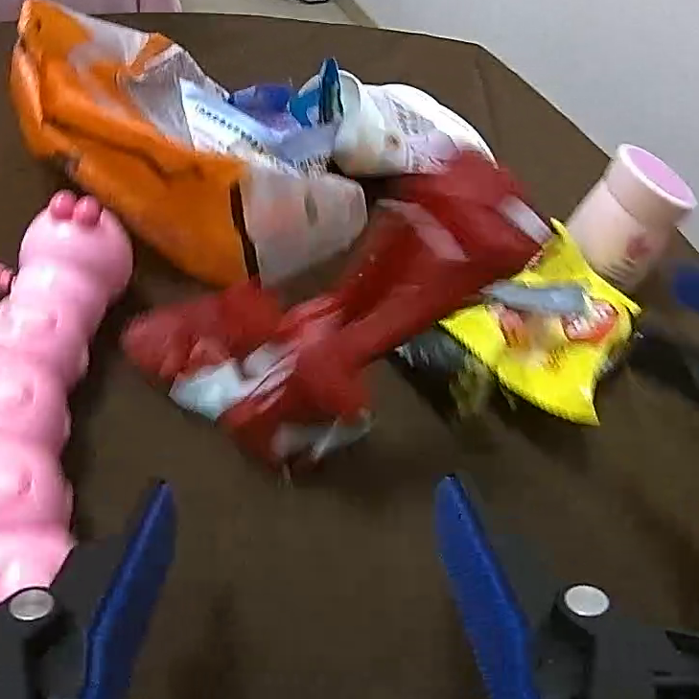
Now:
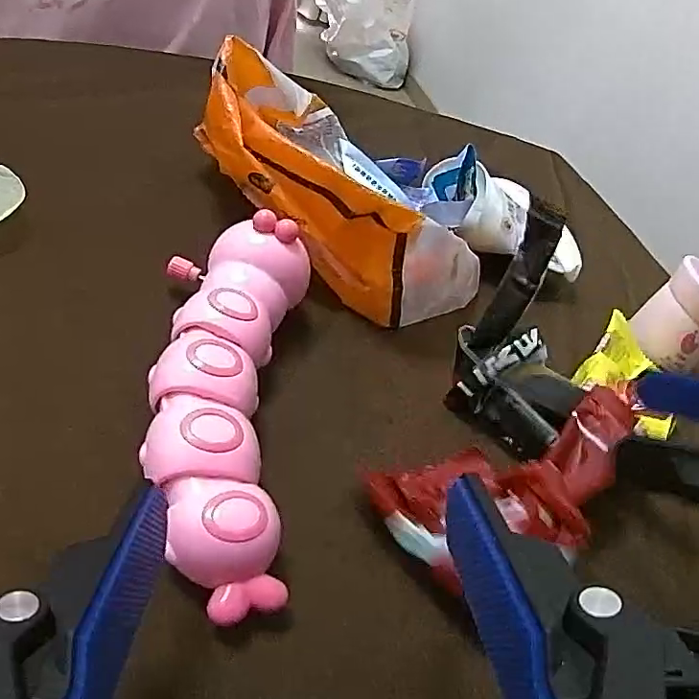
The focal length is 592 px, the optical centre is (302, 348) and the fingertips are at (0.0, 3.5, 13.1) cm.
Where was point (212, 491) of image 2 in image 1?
[6, 546]
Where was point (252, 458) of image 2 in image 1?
[53, 498]
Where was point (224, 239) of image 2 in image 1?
[30, 234]
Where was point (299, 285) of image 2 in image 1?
[117, 271]
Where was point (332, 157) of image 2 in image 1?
[171, 102]
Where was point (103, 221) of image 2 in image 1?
out of view
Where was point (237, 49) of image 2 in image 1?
[39, 11]
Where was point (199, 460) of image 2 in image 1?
out of view
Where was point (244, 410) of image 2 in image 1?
[46, 441]
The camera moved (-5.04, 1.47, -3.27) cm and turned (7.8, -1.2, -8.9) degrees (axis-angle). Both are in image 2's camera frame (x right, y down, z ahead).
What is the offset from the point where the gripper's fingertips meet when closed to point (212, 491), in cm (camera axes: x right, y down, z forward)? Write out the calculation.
In image 1: (6, 546)
Lens distortion: too large to triangulate
Depth ≈ 14.4 cm
Right of the camera = (x - centre x) * depth / focal length = (212 - 302) * 14.4 / 592 = -2.2 cm
Down from the camera = (y - centre y) * depth / focal length = (491 - 348) * 14.4 / 592 = 3.5 cm
Offset = (right, down, depth) - fingertips = (-2.2, 3.5, 14.4) - (0.0, 3.5, 13.1) = (-2.2, 0.0, 1.3) cm
Between the fingers? maybe
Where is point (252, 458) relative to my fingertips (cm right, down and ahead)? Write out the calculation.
In image 1: (53, 498)
Lens distortion: too large to triangulate
Depth ≈ 15.8 cm
Right of the camera = (x - centre x) * depth / focal length = (252 - 302) * 15.8 / 592 = -1.3 cm
Down from the camera = (y - centre y) * depth / focal length = (458 - 348) * 15.8 / 592 = 2.9 cm
Offset = (right, down, depth) - fingertips = (-1.3, 2.9, 15.8) - (0.0, 3.5, 13.1) = (-1.3, -0.6, 2.7) cm
Between the fingers? no
